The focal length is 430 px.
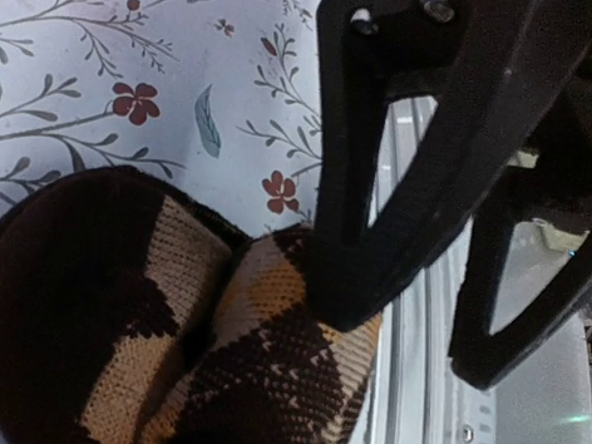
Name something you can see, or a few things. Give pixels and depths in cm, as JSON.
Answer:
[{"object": "socks", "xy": [152, 350], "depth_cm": 8.6}]

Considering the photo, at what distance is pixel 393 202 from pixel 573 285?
66mm

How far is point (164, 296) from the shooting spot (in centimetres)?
9.2

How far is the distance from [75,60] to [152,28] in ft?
0.127

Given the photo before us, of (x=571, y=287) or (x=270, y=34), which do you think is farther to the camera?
(x=270, y=34)

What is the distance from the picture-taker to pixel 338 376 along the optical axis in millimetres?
89

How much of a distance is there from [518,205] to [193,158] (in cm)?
10.7

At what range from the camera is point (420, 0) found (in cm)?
7.3

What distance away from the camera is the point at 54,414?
0.226 ft

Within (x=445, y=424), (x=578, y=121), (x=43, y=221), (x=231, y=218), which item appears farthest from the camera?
(x=445, y=424)

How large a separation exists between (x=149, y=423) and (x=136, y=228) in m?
0.043

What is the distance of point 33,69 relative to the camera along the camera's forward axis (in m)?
0.105

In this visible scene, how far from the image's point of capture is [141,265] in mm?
90

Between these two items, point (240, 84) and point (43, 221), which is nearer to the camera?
point (43, 221)

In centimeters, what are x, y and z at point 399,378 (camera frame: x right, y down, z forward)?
(4.6, 6.7, 17.5)

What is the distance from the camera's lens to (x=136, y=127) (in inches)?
4.92

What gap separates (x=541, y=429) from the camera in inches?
11.28

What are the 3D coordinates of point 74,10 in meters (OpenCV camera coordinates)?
(-0.074, -0.074, 0.122)
